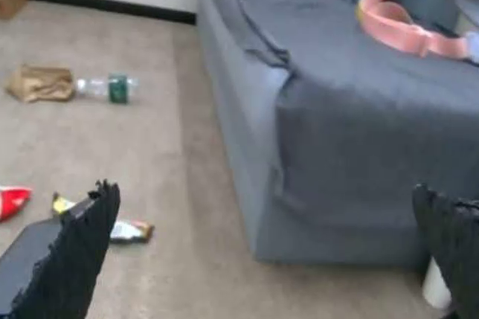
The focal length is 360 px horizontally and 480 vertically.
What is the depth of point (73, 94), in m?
1.109
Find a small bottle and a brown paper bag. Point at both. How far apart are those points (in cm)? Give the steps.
Small bottle: pixel (117, 89), depth ~ 110.8 cm
Brown paper bag: pixel (33, 83), depth ~ 104.4 cm
Offset across the image ~ 22.5 cm
Depth offset = 110.8 - 104.4 = 6.4 cm
Straight-line distance = sqrt(offset across the image**2 + depth offset**2) = sqrt(22.5**2 + 6.4**2) = 23.4 cm
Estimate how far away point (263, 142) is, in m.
0.608
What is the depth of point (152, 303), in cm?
61.9
